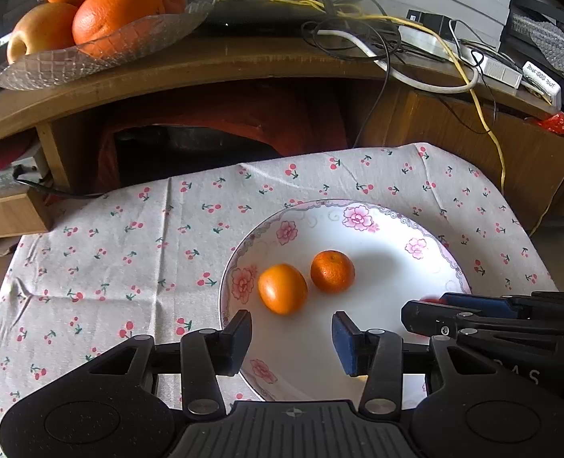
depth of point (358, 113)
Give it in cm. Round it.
45 cm
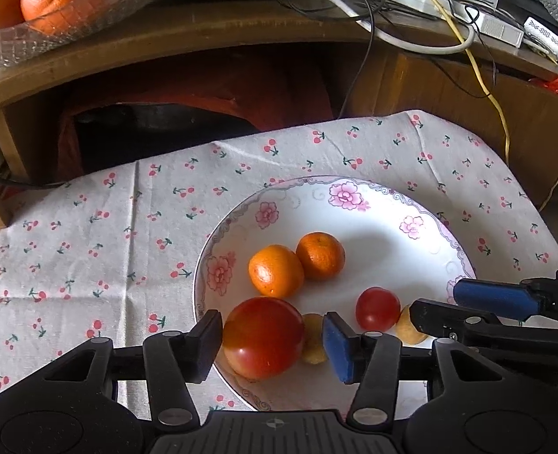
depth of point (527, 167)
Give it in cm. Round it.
42 cm
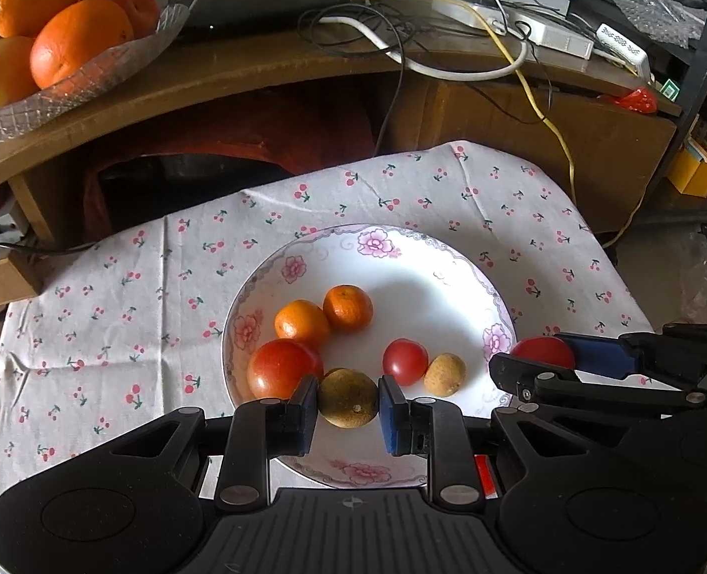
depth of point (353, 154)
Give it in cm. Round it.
43 cm
